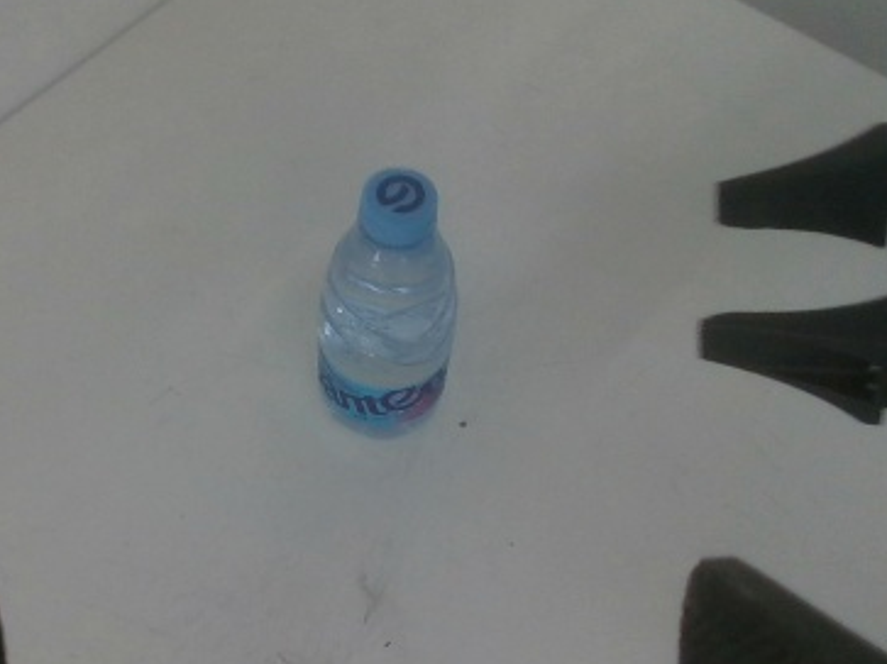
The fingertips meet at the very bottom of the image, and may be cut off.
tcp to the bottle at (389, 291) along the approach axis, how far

about 34.6 centimetres

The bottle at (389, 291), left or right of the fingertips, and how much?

3.2 centimetres right

